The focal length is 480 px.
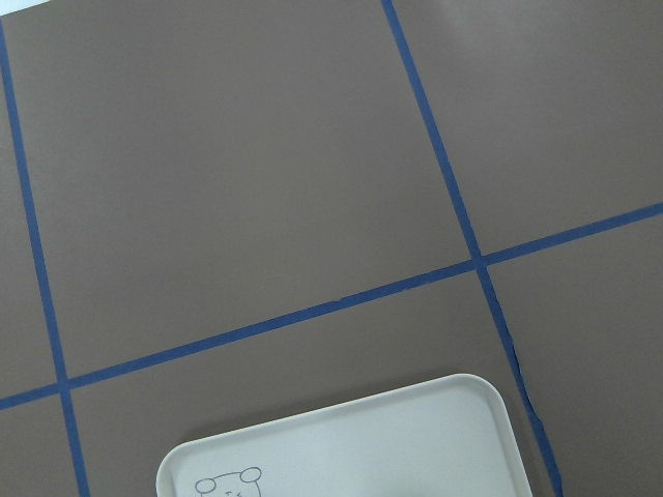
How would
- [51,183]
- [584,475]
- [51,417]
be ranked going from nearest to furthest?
[584,475]
[51,417]
[51,183]

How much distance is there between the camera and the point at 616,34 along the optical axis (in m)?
0.464

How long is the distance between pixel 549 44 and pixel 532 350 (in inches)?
11.59

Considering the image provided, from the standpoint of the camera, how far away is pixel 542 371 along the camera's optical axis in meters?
0.420

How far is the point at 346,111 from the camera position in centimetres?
47.2

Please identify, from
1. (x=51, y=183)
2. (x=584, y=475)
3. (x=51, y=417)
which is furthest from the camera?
(x=51, y=183)

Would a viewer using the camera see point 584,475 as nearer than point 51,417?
Yes

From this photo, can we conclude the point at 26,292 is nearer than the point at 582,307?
No

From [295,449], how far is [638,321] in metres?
0.321

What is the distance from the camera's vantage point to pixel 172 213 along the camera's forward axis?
0.468 metres

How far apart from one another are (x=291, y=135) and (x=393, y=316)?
200mm

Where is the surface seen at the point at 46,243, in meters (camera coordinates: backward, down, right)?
(-0.473, -0.007, -0.281)

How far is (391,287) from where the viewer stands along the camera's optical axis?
0.442 meters

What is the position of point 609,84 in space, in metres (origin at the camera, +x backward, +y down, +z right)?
(-0.456, -0.159, 0.264)

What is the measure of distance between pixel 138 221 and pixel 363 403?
27.5 cm

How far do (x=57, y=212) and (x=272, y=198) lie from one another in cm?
21.6

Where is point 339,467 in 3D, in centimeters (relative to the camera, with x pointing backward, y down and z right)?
(-41.8, 18.8, 0.6)

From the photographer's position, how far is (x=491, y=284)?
0.436m

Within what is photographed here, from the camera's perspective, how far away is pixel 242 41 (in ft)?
1.615

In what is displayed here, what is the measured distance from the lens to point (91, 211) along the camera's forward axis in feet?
1.558

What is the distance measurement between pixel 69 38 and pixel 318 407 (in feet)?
1.501

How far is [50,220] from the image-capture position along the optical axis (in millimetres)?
477

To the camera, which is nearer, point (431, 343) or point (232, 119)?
point (431, 343)
